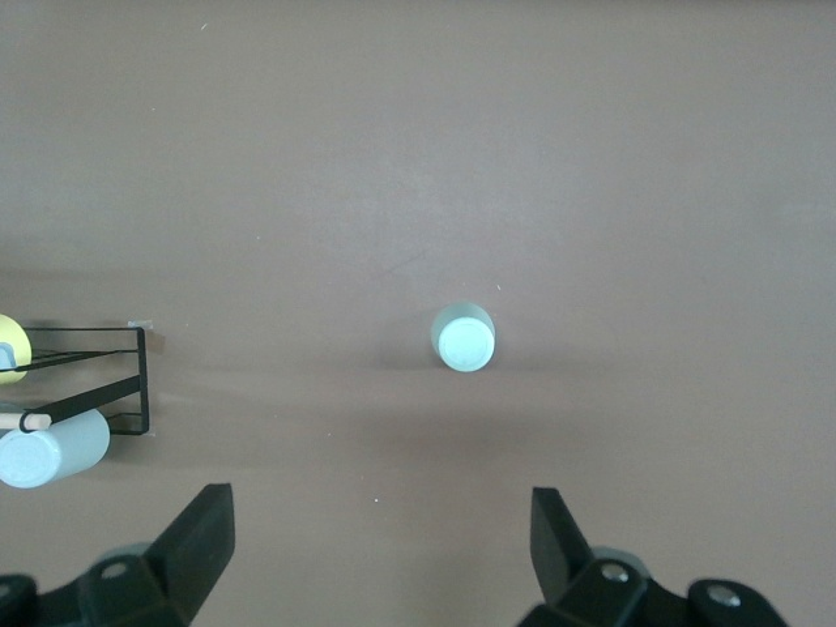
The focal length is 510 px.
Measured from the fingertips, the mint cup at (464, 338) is 34.8 cm away.
